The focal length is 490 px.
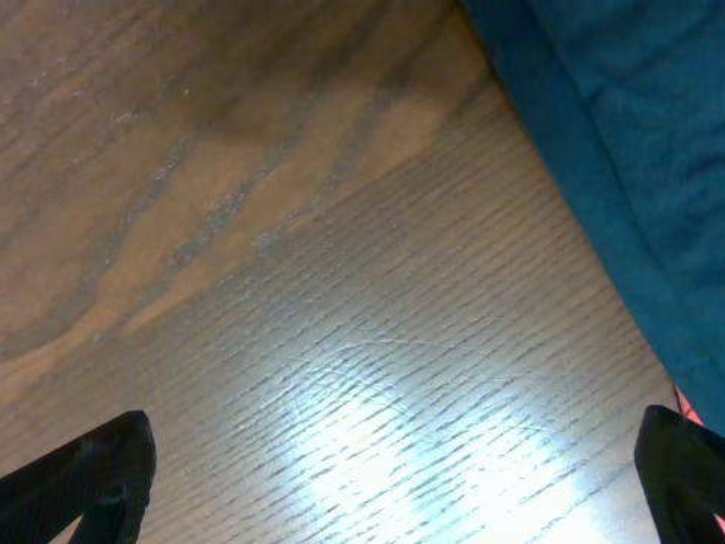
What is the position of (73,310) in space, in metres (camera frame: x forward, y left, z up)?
(0.195, 0.112, -0.015)

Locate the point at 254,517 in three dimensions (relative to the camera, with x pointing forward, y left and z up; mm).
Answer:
(208, 45, -103)

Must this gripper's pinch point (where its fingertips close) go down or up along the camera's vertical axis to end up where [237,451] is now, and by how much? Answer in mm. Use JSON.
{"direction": "down", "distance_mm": 38}

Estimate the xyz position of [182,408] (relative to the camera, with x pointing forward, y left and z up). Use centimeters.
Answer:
(20.0, 7.2, -5.5)

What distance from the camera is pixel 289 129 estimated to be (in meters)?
0.17

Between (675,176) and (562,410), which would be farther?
(562,410)

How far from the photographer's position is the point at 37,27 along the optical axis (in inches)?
6.85

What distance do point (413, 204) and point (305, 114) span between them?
0.05m

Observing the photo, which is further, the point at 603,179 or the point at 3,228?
the point at 3,228

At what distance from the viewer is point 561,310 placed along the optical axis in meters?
0.18

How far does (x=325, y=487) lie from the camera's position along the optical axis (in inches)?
8.00

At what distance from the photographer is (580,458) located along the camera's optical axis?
0.19 metres

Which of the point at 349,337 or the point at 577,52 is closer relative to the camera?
the point at 577,52

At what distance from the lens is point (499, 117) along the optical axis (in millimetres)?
169

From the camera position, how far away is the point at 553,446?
7.60 inches

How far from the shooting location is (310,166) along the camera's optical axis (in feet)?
0.58

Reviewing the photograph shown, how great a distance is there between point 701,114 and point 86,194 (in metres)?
0.22

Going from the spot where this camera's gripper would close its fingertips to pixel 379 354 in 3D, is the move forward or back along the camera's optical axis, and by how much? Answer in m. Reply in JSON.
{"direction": "forward", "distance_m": 0.095}

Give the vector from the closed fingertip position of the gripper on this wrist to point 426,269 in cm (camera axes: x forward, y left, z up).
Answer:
(8.7, -1.9, 3.5)

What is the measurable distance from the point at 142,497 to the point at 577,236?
15.5cm

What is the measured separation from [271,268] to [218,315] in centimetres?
2.8

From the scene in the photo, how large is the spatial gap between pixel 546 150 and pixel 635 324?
0.246 feet

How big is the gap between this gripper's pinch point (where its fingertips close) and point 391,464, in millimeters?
113

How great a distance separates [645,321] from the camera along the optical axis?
0.564 ft

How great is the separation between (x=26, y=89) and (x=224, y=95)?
0.231 feet
